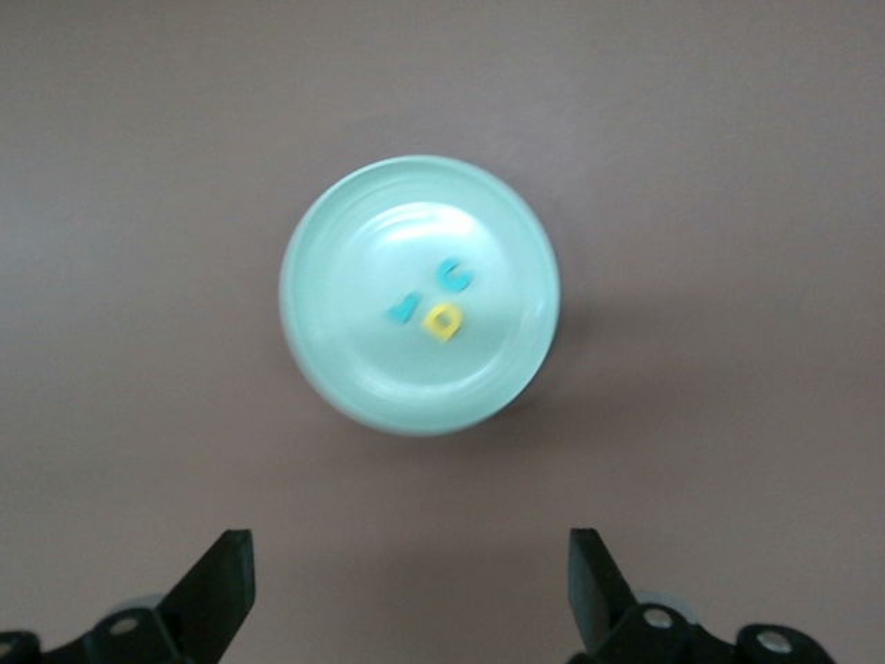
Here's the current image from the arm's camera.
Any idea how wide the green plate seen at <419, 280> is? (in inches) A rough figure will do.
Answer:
8
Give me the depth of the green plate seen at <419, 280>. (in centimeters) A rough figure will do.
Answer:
39
